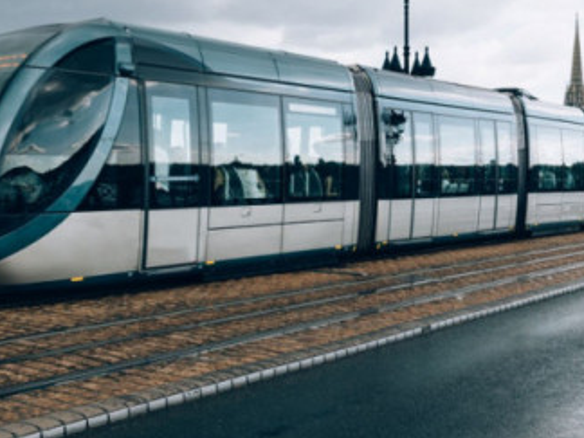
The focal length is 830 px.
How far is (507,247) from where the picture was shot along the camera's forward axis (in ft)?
58.5

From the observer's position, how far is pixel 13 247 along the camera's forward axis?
9172 mm

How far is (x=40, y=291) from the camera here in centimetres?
1037

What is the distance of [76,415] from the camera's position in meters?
5.32

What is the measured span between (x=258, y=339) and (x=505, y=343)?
2367 mm

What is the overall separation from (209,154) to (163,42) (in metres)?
1.62

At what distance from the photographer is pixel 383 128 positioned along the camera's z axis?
48.6 ft

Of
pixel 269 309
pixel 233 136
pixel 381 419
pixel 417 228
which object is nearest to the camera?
pixel 381 419

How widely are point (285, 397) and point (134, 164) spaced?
5.00 meters

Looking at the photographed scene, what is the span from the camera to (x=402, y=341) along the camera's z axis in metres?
8.12

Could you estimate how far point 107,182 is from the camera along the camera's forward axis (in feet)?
32.6

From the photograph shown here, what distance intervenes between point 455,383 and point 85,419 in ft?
9.50

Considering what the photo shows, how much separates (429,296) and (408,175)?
5039mm

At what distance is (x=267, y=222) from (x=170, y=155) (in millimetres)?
2243

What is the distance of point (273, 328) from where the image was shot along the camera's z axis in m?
8.48

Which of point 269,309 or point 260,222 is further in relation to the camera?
point 260,222

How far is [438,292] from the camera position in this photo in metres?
11.2

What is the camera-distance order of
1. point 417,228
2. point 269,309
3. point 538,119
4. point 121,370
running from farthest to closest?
point 538,119
point 417,228
point 269,309
point 121,370

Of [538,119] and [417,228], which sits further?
[538,119]

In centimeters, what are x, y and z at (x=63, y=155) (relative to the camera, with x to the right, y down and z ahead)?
(-264, -73, 949)

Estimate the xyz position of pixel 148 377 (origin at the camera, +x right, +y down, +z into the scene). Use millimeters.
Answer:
(-1104, 1214, 6392)

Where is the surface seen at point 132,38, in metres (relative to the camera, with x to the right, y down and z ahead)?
(-2.03, -2.29, 10.37)
